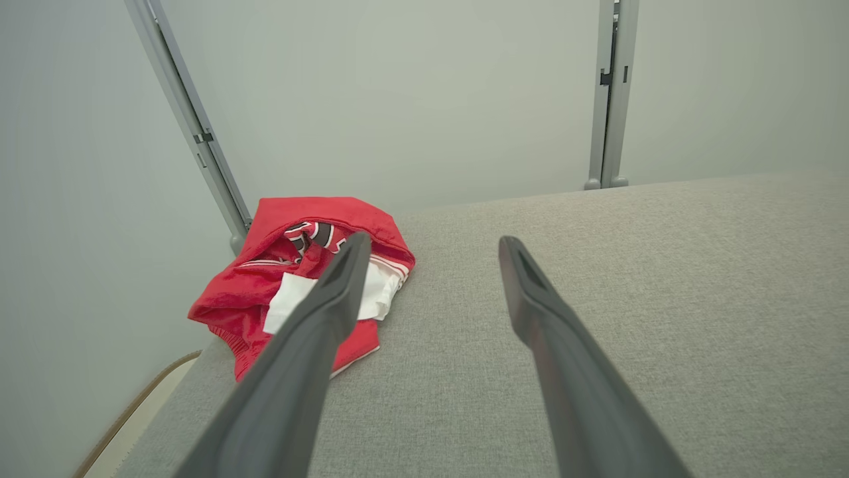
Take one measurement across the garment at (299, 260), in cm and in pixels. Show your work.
Physical span ~ 19.7 cm
Edge pixels: (198, 321), (383, 211)
Span in the image = sqrt((383 - 198)**2 + (321 - 211)**2) = 215 px
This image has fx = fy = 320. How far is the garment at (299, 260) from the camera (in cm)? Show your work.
Depth = focal length * physical span / span in the image = 320 * 19.7 / 215 = 29.3 cm
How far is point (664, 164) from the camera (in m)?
0.79
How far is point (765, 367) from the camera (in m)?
0.21
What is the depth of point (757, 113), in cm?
70.8
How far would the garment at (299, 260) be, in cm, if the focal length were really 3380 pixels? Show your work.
Depth = focal length * physical span / span in the image = 3380 * 19.7 / 215 = 309.7 cm
